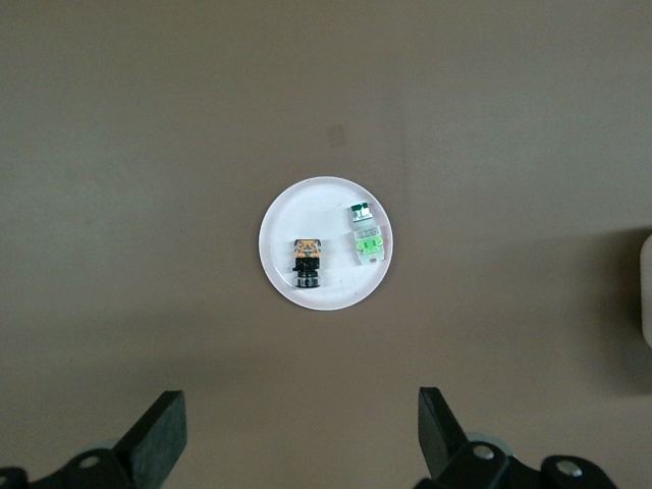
<question>Which way in the onboard image, up or down, gets the tool pointing at the small white plate at (313,209)?</question>
<answer>Up.</answer>
<question>In the direction the gripper is pointing, how far off is the small white plate at (313,209), in centimetres?</question>
<answer>About 39.7 cm.</answer>
